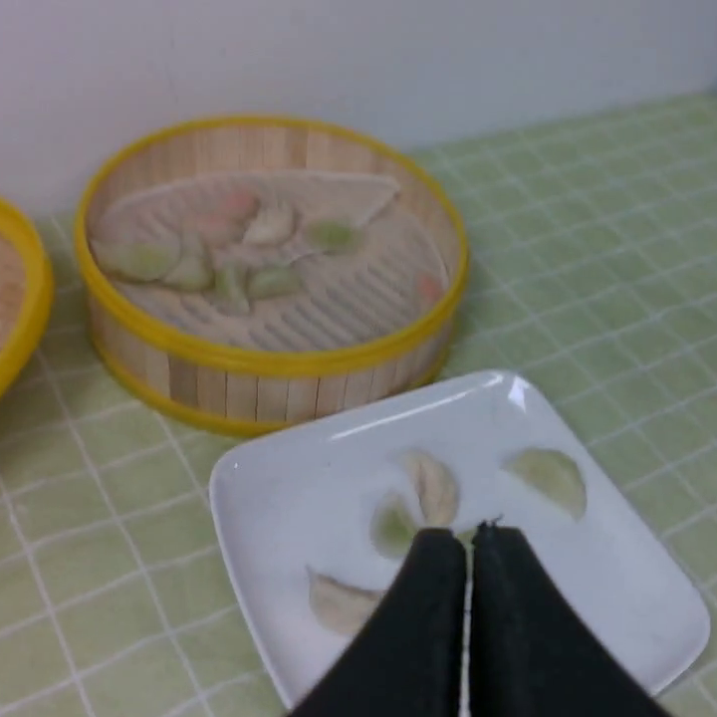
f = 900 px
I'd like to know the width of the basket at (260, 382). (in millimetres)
252 millimetres

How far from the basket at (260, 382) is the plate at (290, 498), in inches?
2.8 inches

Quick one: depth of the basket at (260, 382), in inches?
20.7 inches

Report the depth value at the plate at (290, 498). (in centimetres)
52.8 centimetres

